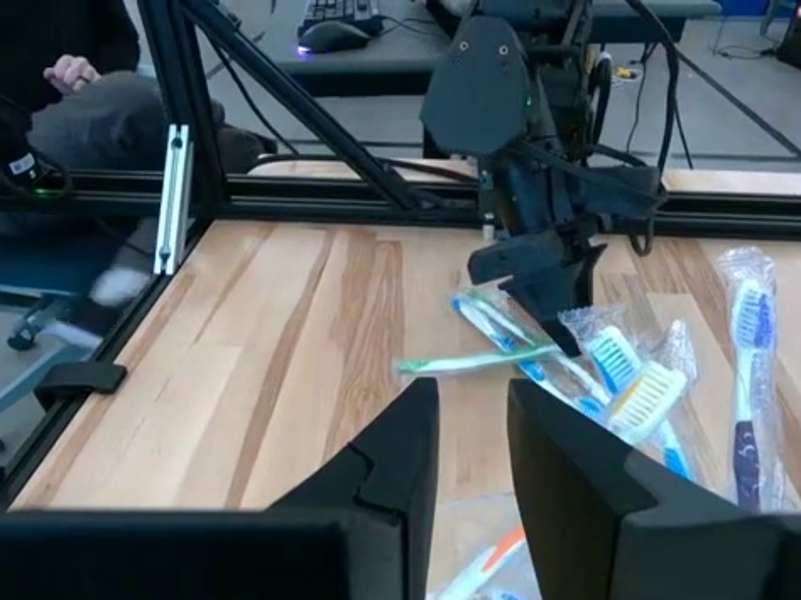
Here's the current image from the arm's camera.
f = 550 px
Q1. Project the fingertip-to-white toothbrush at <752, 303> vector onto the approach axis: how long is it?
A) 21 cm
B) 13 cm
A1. B

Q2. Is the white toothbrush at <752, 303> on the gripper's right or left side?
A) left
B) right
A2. B

